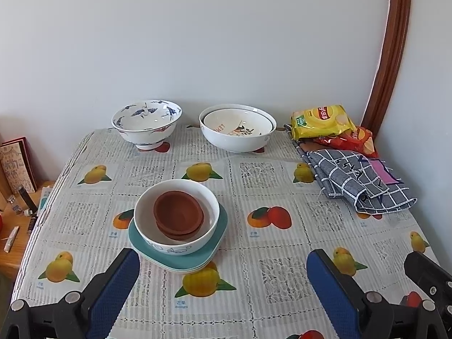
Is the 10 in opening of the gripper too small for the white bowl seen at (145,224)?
No.
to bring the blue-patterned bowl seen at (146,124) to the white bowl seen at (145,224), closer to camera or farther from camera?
Closer.
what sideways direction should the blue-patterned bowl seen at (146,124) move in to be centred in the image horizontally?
Right.
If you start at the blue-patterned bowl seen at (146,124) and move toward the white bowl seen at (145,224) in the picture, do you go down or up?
Down.
